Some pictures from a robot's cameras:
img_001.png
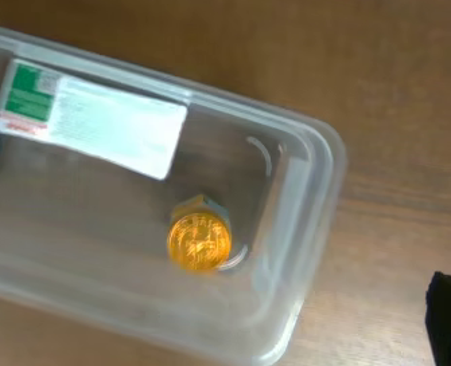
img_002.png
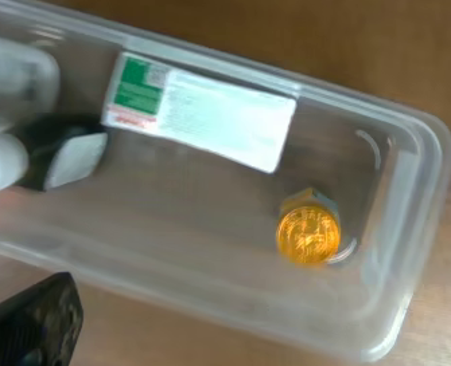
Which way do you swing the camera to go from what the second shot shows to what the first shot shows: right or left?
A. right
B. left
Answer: A. right
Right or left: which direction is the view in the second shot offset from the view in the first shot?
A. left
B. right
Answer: A. left
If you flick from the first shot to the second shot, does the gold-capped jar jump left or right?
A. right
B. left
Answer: A. right
